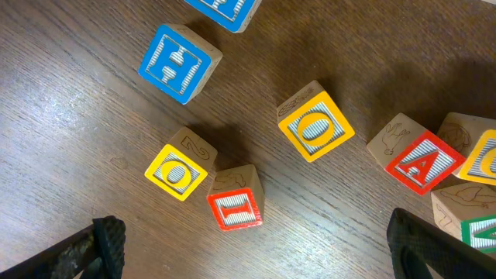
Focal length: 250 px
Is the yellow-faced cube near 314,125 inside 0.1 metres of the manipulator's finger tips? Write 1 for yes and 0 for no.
1
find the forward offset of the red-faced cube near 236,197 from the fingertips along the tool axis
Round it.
0.05 metres
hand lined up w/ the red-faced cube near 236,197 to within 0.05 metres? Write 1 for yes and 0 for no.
1
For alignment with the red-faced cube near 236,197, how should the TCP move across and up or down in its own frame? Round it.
left 0.01 metres / down 0.03 metres
